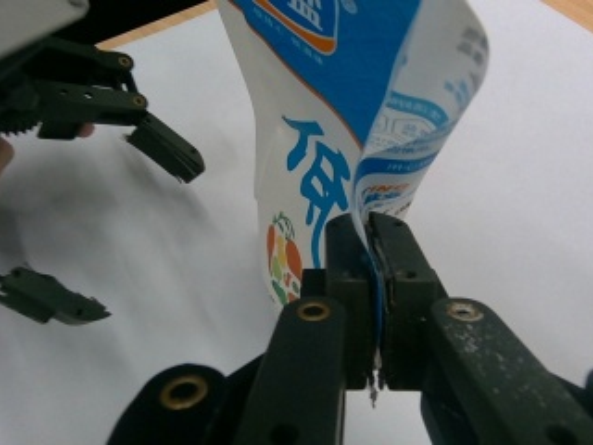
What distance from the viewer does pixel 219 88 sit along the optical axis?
31.2 centimetres

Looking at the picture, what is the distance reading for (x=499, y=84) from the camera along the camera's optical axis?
29.1 cm

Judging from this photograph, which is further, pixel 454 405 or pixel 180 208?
pixel 180 208

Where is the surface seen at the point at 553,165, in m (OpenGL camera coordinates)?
(0.169, 0.037, -0.252)

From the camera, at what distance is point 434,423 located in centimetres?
6.9

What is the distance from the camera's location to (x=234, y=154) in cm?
27.9

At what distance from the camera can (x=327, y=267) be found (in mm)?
85

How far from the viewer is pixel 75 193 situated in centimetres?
27.3

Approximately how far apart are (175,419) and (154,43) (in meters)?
0.355

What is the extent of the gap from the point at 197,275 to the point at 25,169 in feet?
0.489

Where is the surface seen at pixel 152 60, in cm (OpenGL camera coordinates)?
(-11.5, 13.1, -33.4)

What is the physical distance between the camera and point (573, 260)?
0.721ft

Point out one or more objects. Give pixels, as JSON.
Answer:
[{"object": "pouch", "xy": [345, 119]}]

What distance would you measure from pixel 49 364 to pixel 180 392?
202 mm

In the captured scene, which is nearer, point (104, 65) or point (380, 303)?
point (380, 303)

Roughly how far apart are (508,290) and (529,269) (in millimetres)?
19

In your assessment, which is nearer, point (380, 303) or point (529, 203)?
point (380, 303)

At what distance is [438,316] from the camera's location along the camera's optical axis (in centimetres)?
6.8
